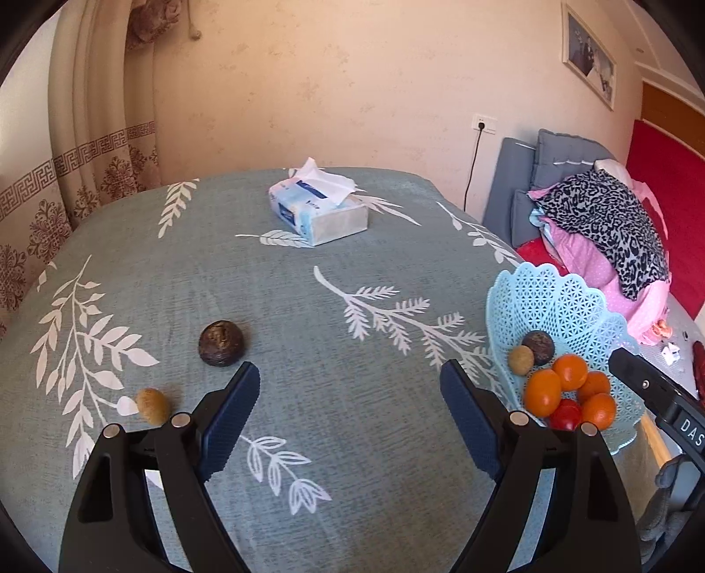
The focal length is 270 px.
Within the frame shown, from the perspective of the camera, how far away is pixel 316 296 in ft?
0.888

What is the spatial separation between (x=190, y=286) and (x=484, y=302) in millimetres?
332

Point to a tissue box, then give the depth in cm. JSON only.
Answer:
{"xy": [318, 214], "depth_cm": 31.2}

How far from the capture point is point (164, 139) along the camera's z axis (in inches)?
29.66

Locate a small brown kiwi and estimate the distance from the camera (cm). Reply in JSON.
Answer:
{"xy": [152, 406], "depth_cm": 14.3}

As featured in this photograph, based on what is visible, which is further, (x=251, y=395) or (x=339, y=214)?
(x=339, y=214)

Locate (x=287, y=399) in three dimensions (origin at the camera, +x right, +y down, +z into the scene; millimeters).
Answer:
(-46, 81, 188)

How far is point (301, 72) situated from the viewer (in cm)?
78.0

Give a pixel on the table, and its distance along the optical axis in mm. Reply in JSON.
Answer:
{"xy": [265, 287], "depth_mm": 274}

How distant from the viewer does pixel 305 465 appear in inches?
5.95

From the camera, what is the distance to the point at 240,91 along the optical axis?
0.756m

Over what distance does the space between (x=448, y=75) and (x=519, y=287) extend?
123.3 centimetres

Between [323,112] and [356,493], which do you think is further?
[323,112]

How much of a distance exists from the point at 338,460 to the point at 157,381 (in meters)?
0.159

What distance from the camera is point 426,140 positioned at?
3.647 ft

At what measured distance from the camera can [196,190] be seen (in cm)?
40.5

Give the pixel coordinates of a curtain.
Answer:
(88, 132)

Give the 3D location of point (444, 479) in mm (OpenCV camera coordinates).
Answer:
(66, 130, 146)

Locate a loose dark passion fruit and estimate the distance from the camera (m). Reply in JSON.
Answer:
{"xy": [221, 343], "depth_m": 0.194}

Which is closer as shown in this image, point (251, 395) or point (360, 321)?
point (251, 395)

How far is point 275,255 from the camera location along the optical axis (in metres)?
0.312

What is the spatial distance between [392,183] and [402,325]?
0.352 m
